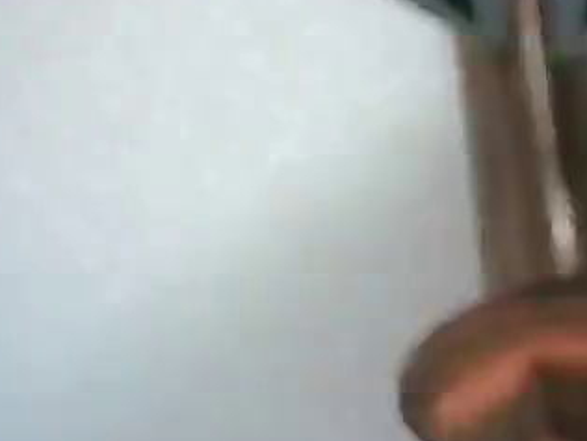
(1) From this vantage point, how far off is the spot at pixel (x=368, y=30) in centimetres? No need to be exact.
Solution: 11 centimetres.
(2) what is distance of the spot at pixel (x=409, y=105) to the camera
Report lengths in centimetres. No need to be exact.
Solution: 12 centimetres.
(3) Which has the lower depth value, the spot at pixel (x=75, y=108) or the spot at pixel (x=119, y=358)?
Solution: The spot at pixel (x=75, y=108).
